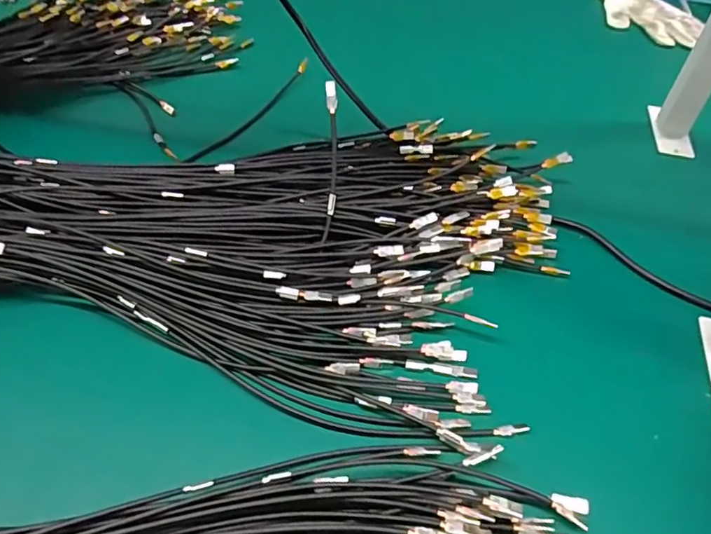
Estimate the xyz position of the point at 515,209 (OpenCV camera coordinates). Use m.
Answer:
(0.145, -0.051, 0.493)

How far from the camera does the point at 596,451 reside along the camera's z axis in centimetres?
36.7

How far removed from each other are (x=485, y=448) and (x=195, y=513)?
0.181 metres

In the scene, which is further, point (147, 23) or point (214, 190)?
point (147, 23)

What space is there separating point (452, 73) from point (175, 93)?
35.5 cm

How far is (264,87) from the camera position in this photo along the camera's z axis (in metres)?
0.692

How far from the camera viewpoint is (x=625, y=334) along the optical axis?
0.433 metres

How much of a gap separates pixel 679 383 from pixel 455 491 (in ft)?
0.657

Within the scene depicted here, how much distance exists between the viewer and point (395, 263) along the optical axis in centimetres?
45.1

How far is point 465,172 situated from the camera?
21.32 inches

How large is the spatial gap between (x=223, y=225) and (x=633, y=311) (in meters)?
0.353

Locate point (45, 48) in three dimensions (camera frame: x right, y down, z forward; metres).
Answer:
(-0.354, -0.250, 0.644)

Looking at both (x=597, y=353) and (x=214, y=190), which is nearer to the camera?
(x=597, y=353)

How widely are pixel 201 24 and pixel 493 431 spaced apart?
661 millimetres

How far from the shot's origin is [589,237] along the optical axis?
504mm

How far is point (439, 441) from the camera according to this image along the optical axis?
0.363 m

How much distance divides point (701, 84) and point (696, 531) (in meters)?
0.461

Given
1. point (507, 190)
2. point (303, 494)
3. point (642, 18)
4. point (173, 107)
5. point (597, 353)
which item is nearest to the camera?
point (303, 494)

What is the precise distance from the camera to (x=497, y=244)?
45.3 centimetres

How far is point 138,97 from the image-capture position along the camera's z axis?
650 millimetres

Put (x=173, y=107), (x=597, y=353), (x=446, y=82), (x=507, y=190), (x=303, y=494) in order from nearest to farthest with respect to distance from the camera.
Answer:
(x=303, y=494) < (x=597, y=353) < (x=507, y=190) < (x=173, y=107) < (x=446, y=82)

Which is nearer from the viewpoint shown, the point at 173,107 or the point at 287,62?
the point at 173,107

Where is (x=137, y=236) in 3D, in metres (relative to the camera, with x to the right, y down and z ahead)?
(-0.180, -0.025, 0.461)
